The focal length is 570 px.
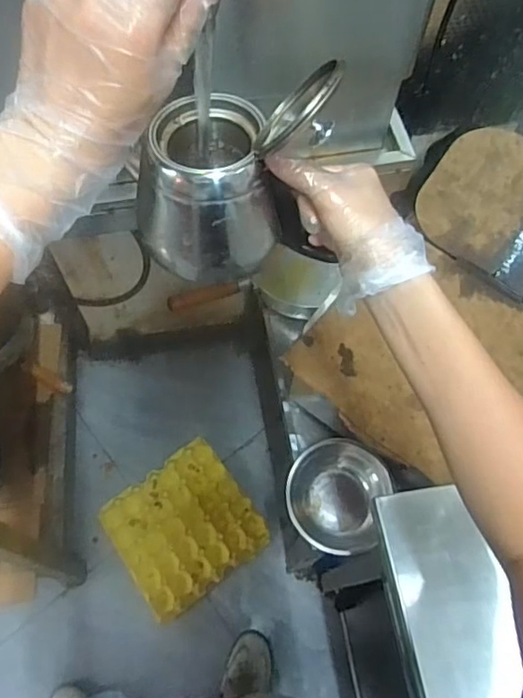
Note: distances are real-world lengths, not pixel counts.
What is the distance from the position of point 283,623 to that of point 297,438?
566mm

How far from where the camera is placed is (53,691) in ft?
4.078

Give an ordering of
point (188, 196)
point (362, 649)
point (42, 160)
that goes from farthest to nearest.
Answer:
point (362, 649)
point (188, 196)
point (42, 160)

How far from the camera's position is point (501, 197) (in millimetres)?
836

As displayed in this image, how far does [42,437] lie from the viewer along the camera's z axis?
1.211 meters

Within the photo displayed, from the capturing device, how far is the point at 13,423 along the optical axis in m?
1.176

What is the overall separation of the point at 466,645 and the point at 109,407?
107.8cm

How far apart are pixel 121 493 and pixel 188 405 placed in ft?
0.859

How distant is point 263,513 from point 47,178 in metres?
1.240

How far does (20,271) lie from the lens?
259 millimetres

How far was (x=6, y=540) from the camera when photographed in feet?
2.966

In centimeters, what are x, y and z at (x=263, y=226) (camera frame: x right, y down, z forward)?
(0.1, -9.8, 44.6)

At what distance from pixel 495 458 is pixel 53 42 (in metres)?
0.346

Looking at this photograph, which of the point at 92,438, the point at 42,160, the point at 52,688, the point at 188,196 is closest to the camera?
the point at 42,160

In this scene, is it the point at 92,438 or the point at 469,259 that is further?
the point at 92,438

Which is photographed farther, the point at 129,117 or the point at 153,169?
the point at 153,169

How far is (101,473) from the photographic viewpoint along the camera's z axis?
1431mm

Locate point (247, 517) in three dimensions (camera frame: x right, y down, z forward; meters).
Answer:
(-0.035, 0.381, 1.364)

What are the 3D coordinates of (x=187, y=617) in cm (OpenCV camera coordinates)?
(-16.0, 57.1, 129.2)

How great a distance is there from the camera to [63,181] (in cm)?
26.6

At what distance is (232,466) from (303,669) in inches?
17.58

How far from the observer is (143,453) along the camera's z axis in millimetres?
1452
